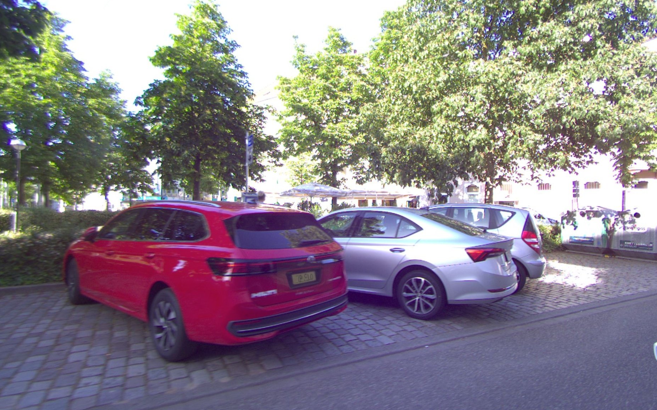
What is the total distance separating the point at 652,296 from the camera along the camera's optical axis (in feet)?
19.9

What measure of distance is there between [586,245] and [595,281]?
6256mm

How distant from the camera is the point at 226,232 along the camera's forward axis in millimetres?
3133

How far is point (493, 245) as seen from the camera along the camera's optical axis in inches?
178

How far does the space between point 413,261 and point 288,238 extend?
2.22 meters

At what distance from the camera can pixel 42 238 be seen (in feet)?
20.6

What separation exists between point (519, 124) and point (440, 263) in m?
6.65

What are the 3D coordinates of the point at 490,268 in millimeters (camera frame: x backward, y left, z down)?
(-4289, -1992, 747)

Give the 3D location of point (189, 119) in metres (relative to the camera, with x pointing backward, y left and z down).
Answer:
(-11.75, 4.65, -2.74)

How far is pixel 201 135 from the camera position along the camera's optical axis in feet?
42.3

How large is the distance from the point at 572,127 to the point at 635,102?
1230 mm

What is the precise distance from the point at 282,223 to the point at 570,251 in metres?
12.3

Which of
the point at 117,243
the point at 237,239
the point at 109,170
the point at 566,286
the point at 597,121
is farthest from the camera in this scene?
the point at 109,170

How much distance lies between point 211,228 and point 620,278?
8634mm

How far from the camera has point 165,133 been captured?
470 inches

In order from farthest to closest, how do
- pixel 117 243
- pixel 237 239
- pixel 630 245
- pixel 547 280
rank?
pixel 630 245
pixel 547 280
pixel 117 243
pixel 237 239

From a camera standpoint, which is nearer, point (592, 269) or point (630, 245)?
point (592, 269)

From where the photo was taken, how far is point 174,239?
3.37 metres

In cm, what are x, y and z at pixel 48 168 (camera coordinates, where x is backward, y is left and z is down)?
(-1980, 1573, -196)

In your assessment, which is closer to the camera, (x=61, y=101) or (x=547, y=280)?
(x=547, y=280)

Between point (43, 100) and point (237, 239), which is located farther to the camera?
point (43, 100)

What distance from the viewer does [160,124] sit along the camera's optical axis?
12.2 m

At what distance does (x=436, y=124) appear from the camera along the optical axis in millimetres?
9370
